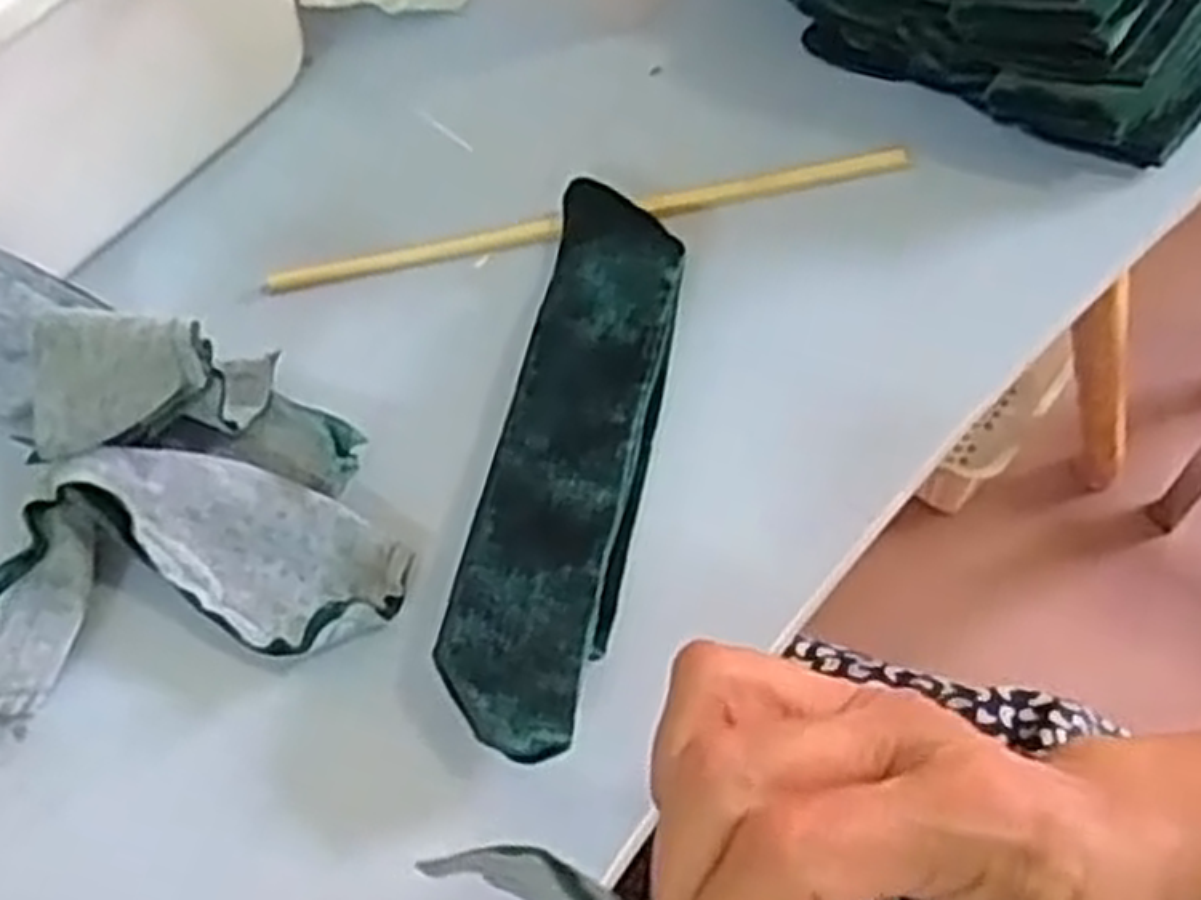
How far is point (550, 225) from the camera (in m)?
0.445
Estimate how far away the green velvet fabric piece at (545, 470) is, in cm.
38.4
